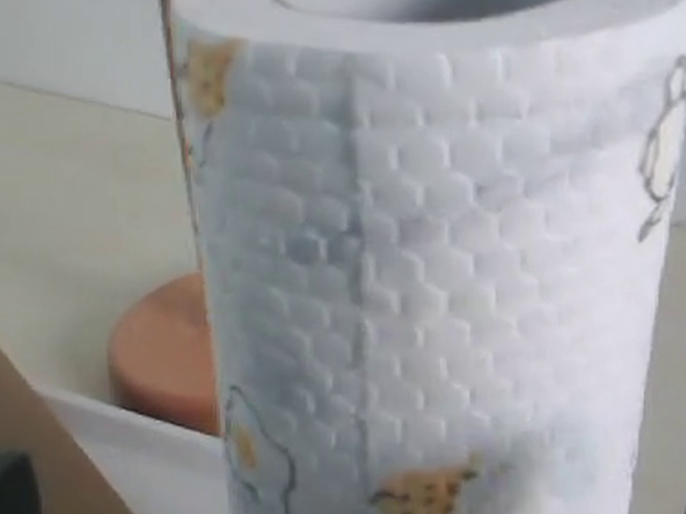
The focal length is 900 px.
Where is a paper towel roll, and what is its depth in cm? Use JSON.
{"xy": [435, 125], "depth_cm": 11.4}
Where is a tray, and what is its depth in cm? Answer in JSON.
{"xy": [165, 469], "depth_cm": 40.2}
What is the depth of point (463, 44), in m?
0.113
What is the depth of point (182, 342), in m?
0.454
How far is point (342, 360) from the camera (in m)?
0.133
